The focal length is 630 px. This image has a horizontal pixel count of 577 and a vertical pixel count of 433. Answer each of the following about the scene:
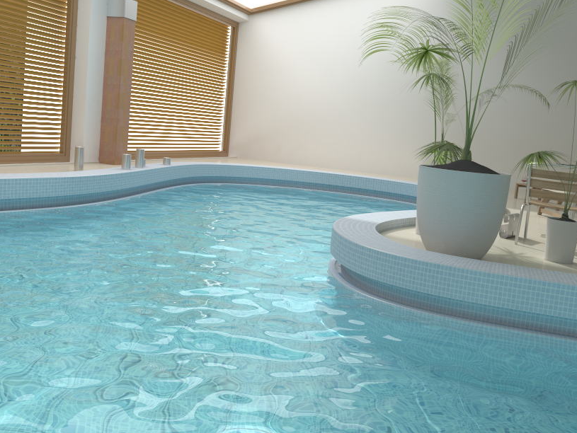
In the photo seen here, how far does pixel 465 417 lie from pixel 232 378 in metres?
0.98

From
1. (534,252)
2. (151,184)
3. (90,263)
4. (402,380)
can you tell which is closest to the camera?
(402,380)

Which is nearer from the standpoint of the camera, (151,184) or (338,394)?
(338,394)

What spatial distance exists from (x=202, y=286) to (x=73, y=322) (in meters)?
1.05

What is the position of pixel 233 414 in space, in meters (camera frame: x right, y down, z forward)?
(-0.21, 0.75, 2.41)

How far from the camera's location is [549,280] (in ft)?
12.1

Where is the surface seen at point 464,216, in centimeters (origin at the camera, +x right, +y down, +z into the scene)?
(121, 0, 431)

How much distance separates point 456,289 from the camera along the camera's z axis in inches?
153

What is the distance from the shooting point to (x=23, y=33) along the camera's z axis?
8.48 m

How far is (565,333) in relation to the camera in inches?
149

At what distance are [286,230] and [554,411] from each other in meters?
4.20

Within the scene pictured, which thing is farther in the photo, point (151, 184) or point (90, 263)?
point (151, 184)

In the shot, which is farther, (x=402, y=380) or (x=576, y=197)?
(x=576, y=197)

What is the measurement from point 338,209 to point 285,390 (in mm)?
6267

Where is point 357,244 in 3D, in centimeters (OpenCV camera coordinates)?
(48, 19, 437)

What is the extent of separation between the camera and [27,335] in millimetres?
3040

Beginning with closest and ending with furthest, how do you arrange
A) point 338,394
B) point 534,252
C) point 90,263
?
point 338,394
point 90,263
point 534,252

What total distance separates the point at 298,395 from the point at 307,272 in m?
2.24

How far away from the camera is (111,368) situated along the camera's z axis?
2.73 metres

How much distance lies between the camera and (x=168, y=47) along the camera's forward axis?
11.8 meters

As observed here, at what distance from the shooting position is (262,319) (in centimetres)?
359

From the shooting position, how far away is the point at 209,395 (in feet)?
8.40

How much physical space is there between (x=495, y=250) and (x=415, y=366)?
7.50 ft
